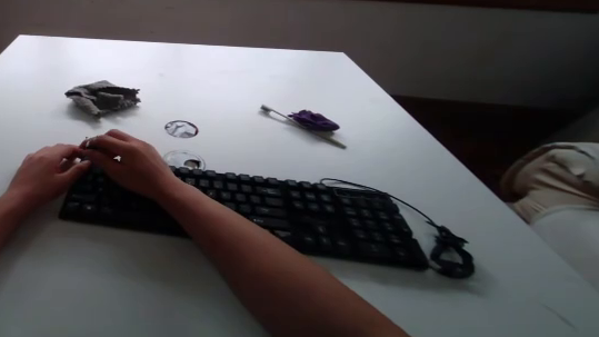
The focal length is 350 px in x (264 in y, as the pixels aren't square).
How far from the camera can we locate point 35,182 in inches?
14.52

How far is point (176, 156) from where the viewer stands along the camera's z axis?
56.2 cm

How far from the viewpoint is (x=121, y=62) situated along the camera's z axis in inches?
29.75

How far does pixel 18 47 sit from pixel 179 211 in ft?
2.483

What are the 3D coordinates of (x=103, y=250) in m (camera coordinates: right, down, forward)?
(-0.212, 0.138, 0.400)

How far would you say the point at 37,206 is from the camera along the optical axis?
1.217 feet

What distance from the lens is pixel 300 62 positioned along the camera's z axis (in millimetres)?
994

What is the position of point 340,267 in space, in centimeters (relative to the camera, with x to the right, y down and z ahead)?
(3.4, 14.6, 52.0)

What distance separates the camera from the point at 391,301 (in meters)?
0.525

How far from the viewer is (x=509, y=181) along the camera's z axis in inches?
76.22

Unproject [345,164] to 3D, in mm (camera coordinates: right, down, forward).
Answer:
(66, -11, 685)

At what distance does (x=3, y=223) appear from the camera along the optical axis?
1.086ft

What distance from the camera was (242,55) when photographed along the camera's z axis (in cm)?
97.4
